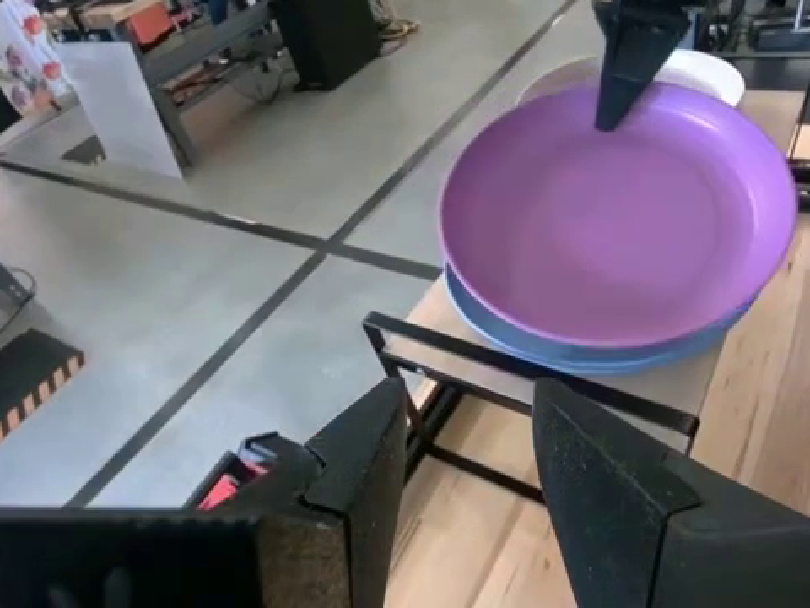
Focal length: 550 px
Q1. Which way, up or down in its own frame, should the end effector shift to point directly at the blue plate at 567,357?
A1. down

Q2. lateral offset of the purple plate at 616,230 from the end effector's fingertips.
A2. 10.7 centimeters right

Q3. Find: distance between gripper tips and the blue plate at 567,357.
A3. 19.8 centimeters

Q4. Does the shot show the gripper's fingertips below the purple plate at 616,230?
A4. yes

